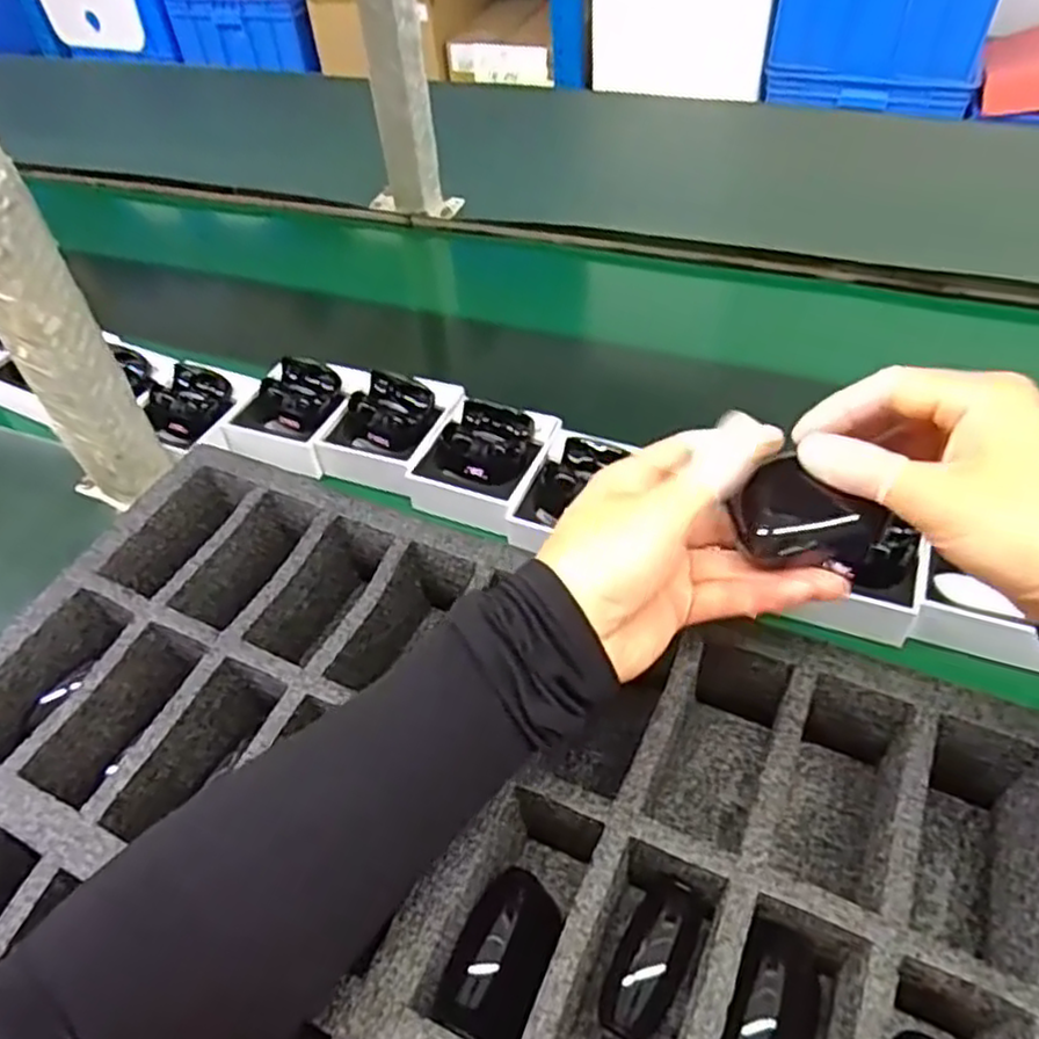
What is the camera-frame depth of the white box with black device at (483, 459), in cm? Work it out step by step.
Edges: (506, 405), (448, 520)
Physical span across the view ≈ 9.0 cm
Span in pixels = √((506 - 448)² + (520 - 405)²) = 129 px
Focal length ≈ 800 px
Depth = focal length · physical span / span in pixels = 800 · 9.0 / 129 = 55.8 cm
